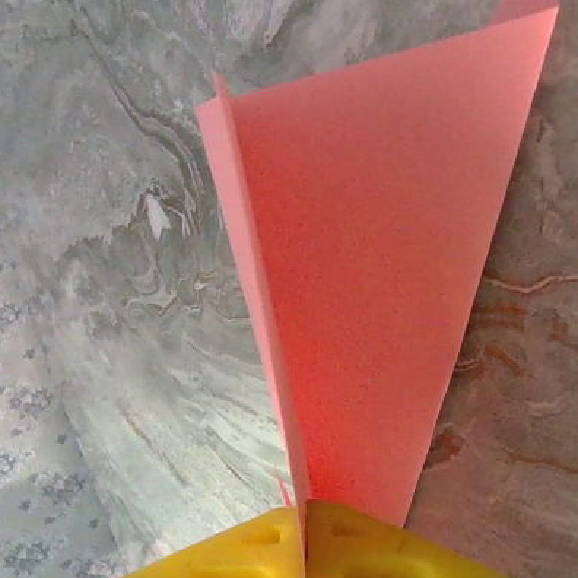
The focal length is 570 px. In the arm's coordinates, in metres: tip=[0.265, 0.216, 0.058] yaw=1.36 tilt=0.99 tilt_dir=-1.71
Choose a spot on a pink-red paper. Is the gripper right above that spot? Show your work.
Pink-red paper: at (361, 174)
Where the gripper would land: (486, 432)
Offset right in the image ~ -0.027 m
Offset up in the image ~ 0.048 m
Image right, in the arm's axes = (cos(yaw), sin(yaw)) = (cos(1.36), sin(1.36)) = (0.209, 0.978)
Image up, in the arm's axes = (-sin(yaw), cos(yaw)) = (-0.978, 0.209)
Move = offset right * image right + offset up * image up = -0.027 * (0.209, 0.978) + 0.048 * (-0.978, 0.209) = (-0.053, -0.016) m
Goal = tip + move = (0.265, 0.216) + (-0.053, -0.016) = (0.212, 0.200) m
Distance to move = sqrt((-0.053)**2 + (-0.016)**2) = 0.055 m
Lined up (within 0.02 m)? 0.055 >= 0.02, so no
